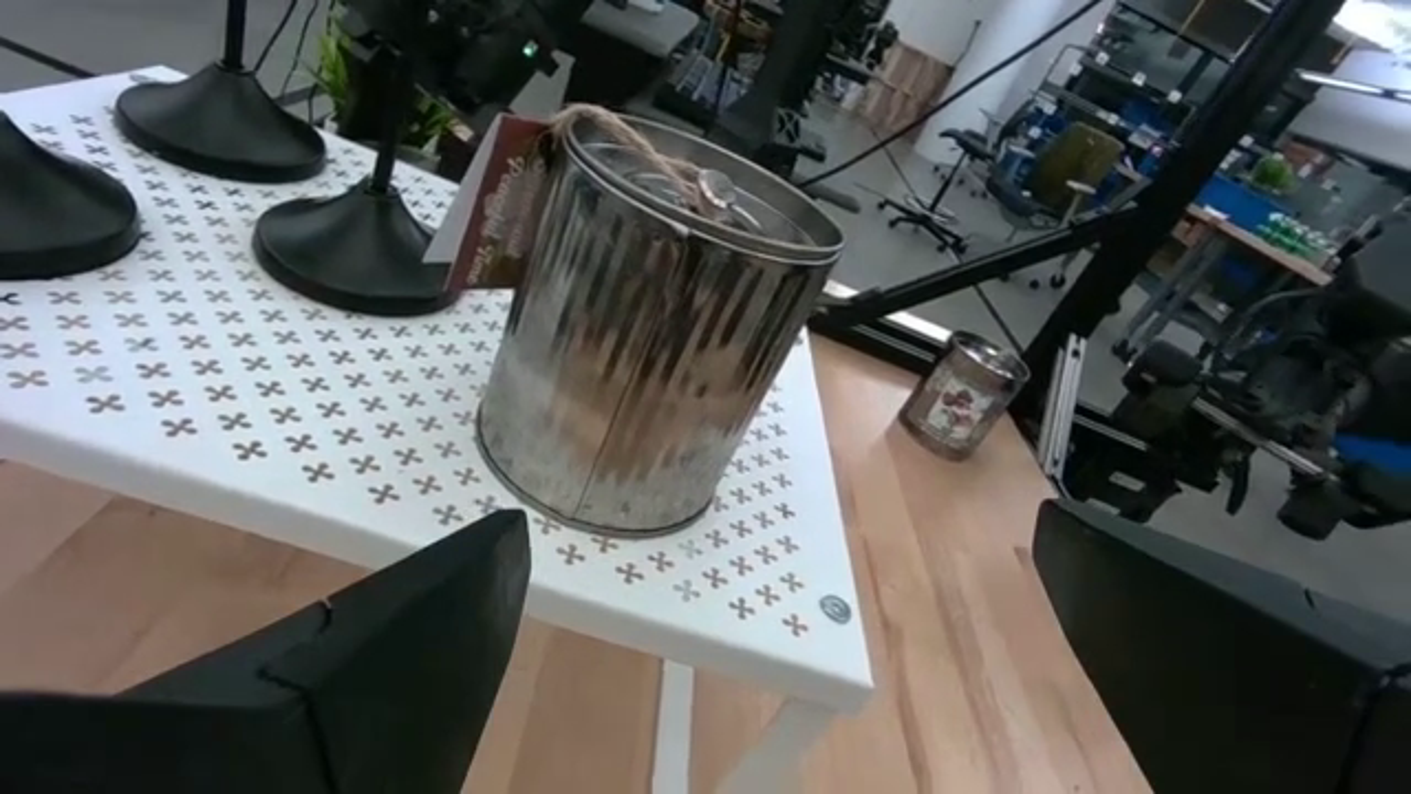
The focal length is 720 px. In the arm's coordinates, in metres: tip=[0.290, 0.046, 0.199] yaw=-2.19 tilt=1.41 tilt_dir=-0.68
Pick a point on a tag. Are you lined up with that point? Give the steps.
Tag: pixel (488, 230)
Spot straight below the gripper: (630, 785)
Gap right in the picture: about -0.071 m
Gap up in the picture: about 0.099 m
Picture right, in the arm's axes = (cos(yaw), sin(yaw)) = (cos(-2.19), sin(-2.19)) = (-0.580, -0.814)
Picture up, in the arm's axes = (-sin(yaw), cos(yaw)) = (0.814, -0.580)
Move = gap right * picture right + gap up * picture up = -0.071 * (-0.580, -0.814) + 0.099 * (0.814, -0.580) = (0.122, 0.000) m
Goal = tip + move = (0.290, 0.046) + (0.122, 0.000) = (0.412, 0.046) m
Distance to move = sqrt(0.122^2 + 0.000^2) = 0.122 m
Lined up (within 0.02 m)? 0.122 >= 0.02, so no
